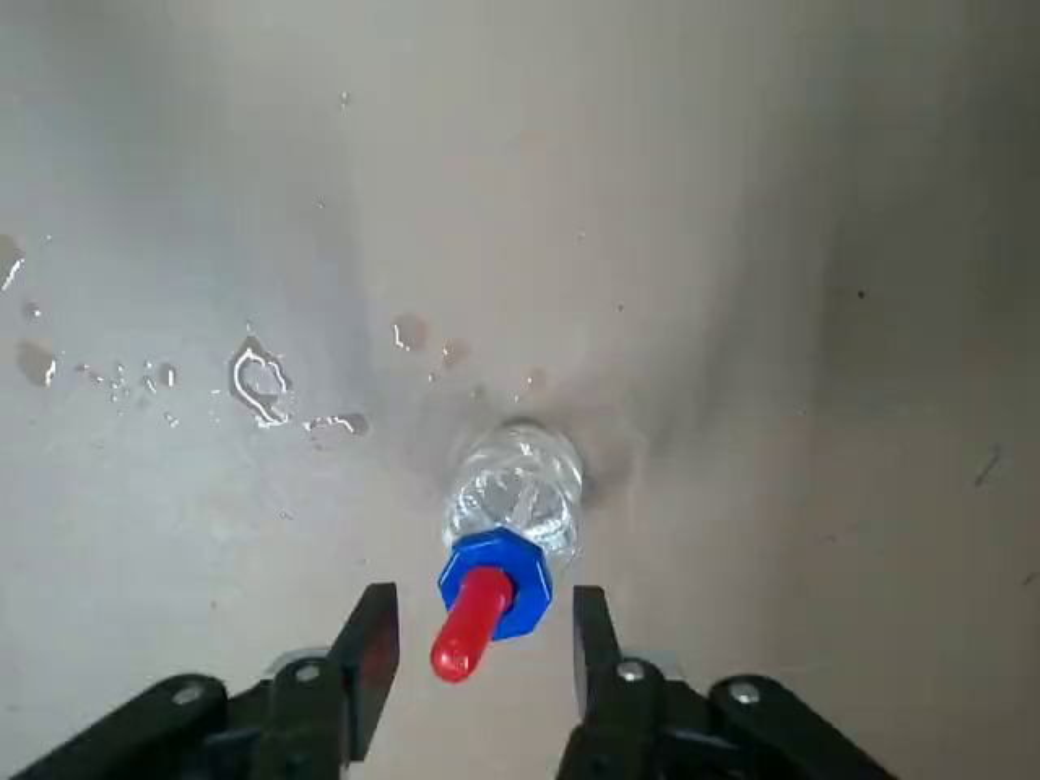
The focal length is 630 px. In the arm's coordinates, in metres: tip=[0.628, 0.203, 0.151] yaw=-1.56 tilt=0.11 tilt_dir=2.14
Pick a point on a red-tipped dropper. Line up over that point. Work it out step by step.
Red-tipped dropper: pixel (481, 602)
Going straight down, the gripper lands at: (507, 545)
Gap right in the picture ≈ -0.005 m
Gap up in the picture ≈ -0.008 m
Picture right, in the arm's axes = (cos(yaw), sin(yaw)) = (cos(-1.56), sin(-1.56)) = (0.011, -1.000)
Picture up, in the arm's axes = (-sin(yaw), cos(yaw)) = (1.000, 0.011)
Move = gap right · picture right + gap up · picture up = -0.005 · (0.011, -1.000) + (-0.008) · (1.000, 0.011) = (-0.008, 0.005) m
Goal = tip + move = (0.628, 0.203) + (-0.008, 0.005) = (0.620, 0.208) m
Length of the move = √((-0.008)² + 0.005²) = 0.009 m
Lined up already (within 0.02 m)? 0.009 < 0.02, so yes
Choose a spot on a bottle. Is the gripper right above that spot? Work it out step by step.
Bottle: pixel (514, 499)
Going straight down, the gripper lands at: (507, 545)
Gap right in the picture ≈ -0.002 m
Gap up in the picture ≈ 0.003 m
Picture right, in the arm's axes = (cos(yaw), sin(yaw)) = (cos(-1.56), sin(-1.56)) = (0.011, -1.000)
Picture up, in the arm's axes = (-sin(yaw), cos(yaw)) = (1.000, 0.011)
Move = gap right · picture right + gap up · picture up = -0.002 · (0.011, -1.000) + 0.003 · (1.000, 0.011) = (0.003, 0.002) m
Goal = tip + move = (0.628, 0.203) + (0.003, 0.002) = (0.631, 0.205) m
Length of the move = √(0.003² + 0.002²) = 0.004 m
Lined up (within 0.02 m)? 0.004 < 0.02, so yes
